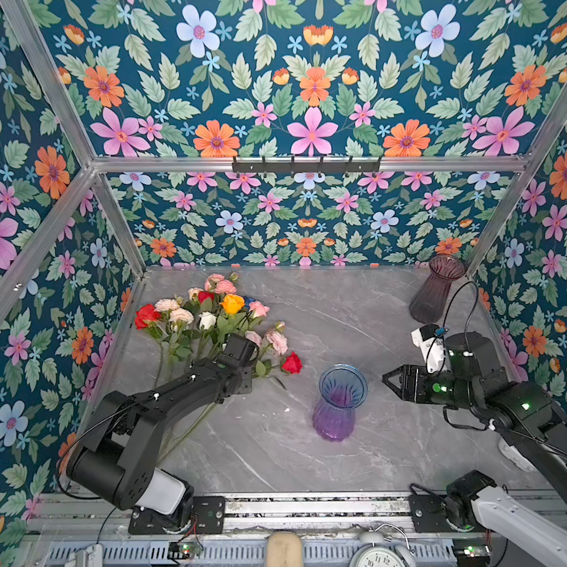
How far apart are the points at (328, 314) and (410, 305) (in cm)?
25.7
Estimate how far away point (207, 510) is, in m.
0.76
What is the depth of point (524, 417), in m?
0.46
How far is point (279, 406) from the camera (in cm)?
90.9
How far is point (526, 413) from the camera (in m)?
0.47
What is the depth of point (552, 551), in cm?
50.2
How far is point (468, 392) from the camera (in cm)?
55.0
